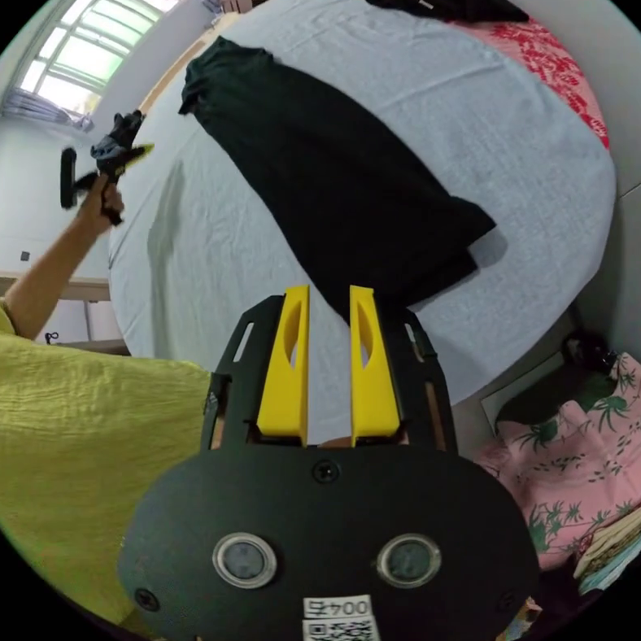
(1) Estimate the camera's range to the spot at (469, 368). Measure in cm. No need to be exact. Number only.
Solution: 21
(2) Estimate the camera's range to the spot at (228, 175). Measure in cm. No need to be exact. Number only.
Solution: 35
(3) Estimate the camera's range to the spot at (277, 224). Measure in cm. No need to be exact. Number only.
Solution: 30
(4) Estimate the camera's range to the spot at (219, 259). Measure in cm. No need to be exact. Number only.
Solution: 36
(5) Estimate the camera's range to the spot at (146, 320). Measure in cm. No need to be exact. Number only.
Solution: 51
